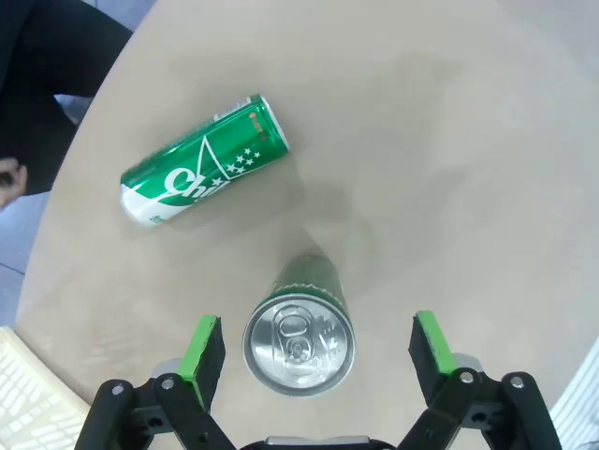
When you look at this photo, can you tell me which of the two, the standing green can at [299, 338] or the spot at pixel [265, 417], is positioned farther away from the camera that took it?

the spot at pixel [265, 417]

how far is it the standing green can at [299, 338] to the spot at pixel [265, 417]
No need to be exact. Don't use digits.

nineteen centimetres

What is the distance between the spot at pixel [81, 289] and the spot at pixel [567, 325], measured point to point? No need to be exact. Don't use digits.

fifty centimetres

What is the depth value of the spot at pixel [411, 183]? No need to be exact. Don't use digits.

twenty-seven centimetres

